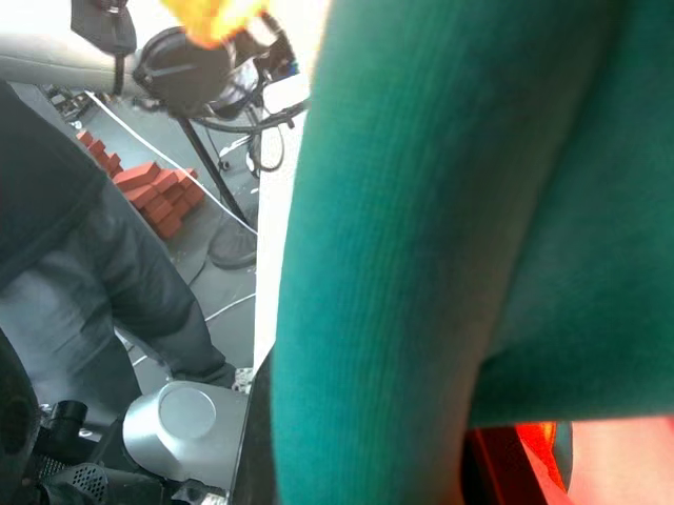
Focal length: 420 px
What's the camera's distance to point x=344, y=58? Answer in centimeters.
5.1 cm.
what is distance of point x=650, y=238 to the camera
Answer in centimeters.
5.5 cm.
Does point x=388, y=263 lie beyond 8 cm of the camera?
No.
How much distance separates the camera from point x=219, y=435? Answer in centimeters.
37.7 cm.
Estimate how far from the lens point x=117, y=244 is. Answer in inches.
27.1 in.
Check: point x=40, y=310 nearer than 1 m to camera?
Yes.
